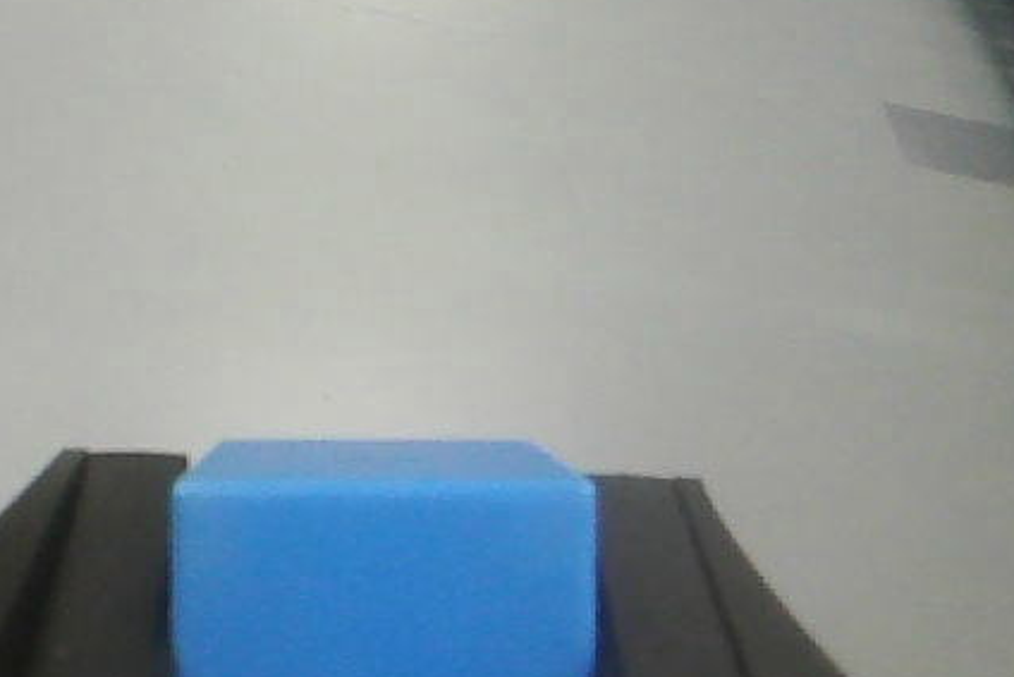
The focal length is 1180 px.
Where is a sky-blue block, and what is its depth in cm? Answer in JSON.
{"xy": [383, 599], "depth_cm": 9.2}
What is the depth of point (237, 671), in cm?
9.2
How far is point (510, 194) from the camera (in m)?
1.567
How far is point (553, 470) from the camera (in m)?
0.096
